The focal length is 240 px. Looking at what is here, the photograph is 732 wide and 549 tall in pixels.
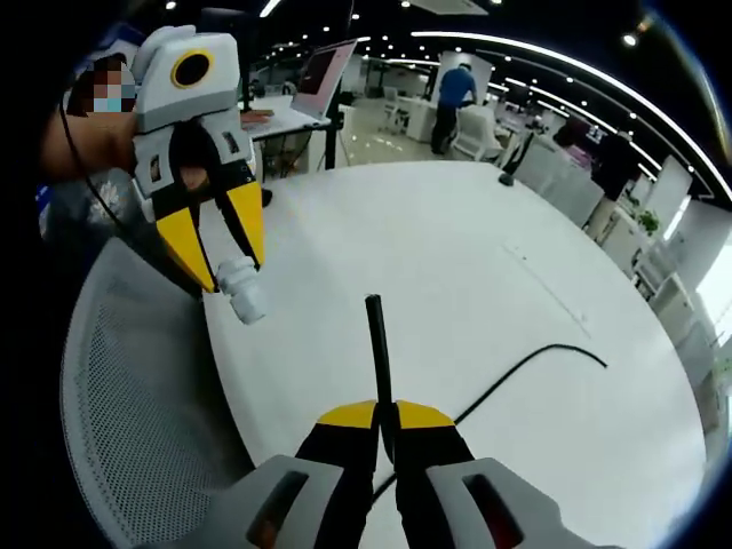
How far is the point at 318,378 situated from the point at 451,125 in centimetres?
346.0

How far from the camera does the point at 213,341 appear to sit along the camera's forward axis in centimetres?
25.6

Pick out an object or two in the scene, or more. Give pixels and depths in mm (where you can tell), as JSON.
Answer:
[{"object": "mesh chair", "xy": [138, 435]}, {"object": "gland", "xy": [241, 289], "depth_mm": 105}]

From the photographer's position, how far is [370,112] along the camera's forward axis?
4.15 metres

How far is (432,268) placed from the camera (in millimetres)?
406

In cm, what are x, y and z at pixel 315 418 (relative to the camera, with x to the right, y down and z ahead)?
(-6.6, 14.3, 22.3)

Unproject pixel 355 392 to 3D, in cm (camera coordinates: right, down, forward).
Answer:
(-2.4, 12.2, 25.0)

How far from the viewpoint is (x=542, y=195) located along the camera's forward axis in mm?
927

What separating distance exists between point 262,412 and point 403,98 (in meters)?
4.59

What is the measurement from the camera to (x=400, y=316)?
33.1 cm

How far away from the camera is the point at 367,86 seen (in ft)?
13.78

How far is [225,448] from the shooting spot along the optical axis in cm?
18.1

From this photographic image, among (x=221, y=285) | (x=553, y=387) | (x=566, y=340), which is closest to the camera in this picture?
(x=221, y=285)

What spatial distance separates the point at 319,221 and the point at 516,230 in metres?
0.50

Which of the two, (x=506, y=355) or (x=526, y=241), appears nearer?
(x=506, y=355)

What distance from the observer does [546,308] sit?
1.265ft

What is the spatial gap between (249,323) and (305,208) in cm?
41.5

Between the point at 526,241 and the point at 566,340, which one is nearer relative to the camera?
the point at 566,340
